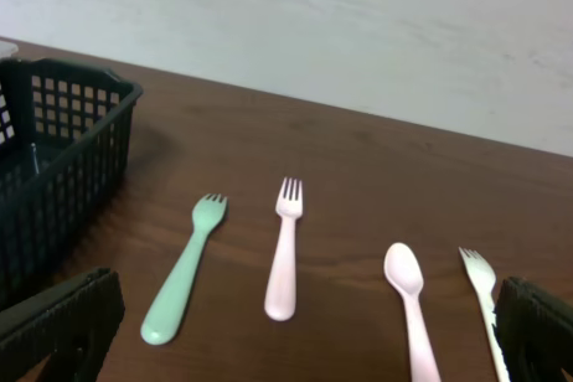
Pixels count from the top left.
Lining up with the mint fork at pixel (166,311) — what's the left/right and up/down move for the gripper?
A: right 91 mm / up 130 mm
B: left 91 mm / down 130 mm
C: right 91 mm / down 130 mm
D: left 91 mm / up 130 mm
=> B: left 91 mm / down 130 mm
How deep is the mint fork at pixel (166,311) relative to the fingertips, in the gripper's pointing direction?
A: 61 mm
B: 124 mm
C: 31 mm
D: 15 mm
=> B: 124 mm
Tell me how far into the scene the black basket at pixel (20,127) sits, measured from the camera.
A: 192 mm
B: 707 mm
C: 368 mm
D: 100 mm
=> C: 368 mm
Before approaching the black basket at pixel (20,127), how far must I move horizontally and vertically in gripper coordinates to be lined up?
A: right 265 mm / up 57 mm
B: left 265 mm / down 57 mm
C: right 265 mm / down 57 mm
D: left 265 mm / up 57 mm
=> B: left 265 mm / down 57 mm
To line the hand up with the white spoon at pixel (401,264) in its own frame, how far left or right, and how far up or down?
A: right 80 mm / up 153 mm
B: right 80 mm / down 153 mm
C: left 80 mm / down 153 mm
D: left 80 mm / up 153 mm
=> B: right 80 mm / down 153 mm
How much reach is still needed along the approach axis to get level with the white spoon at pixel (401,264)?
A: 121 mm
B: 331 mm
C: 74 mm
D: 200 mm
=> D: 200 mm
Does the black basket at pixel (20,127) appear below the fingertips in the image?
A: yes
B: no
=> B: no
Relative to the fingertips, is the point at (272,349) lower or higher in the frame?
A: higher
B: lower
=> B: lower
